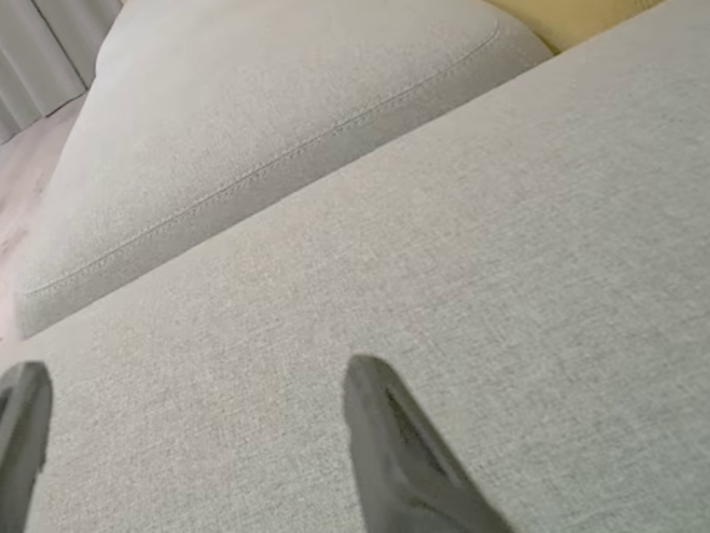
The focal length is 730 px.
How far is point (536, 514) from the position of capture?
209mm

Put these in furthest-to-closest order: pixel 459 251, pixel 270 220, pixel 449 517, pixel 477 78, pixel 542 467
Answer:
pixel 477 78 > pixel 270 220 > pixel 459 251 > pixel 542 467 > pixel 449 517

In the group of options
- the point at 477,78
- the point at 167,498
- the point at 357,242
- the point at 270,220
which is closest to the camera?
the point at 167,498

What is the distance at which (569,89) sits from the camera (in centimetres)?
42.0

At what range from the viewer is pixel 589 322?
26.0 cm

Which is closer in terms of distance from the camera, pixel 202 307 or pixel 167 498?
pixel 167 498

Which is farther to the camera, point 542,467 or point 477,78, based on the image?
point 477,78

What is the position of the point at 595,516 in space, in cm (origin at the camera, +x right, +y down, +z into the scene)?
(6.2, 6.6, 20.4)

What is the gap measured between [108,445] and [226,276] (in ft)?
0.415

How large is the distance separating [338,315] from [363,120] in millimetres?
368

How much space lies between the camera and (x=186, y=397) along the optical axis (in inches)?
12.06

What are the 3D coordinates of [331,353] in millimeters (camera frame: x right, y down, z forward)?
(-10, 35, 295)

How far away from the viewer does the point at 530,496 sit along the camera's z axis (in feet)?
0.703

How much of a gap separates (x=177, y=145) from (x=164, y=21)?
798mm

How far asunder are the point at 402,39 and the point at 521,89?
0.284m

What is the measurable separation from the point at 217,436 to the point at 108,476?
2.03 inches

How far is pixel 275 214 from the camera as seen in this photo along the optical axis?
0.455m

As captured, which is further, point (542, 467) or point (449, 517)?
point (542, 467)

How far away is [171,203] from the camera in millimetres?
661

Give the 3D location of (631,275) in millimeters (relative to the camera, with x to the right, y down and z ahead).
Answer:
(91, 4, 272)

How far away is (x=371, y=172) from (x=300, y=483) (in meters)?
0.238

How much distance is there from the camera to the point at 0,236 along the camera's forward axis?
2.180 metres

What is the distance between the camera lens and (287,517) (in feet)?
0.771
